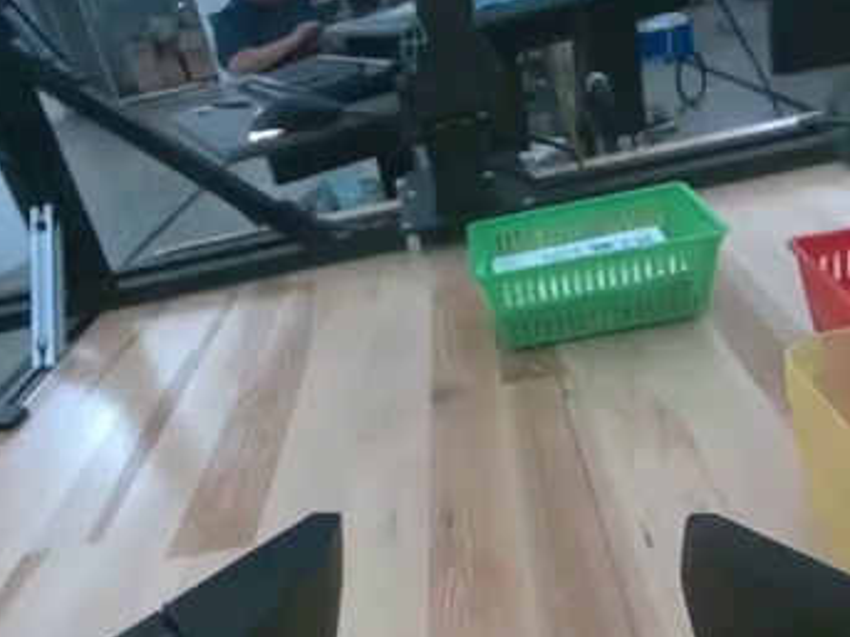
<question>would the green bin at column 593, row 266 be more than 0.3 meters across
Write 1 for yes and 0 for no.</question>
<answer>0</answer>
<question>Please report the distance between the lens and the green bin at column 593, row 266. Measure in m. Leave out the unit.</question>
<answer>0.474</answer>
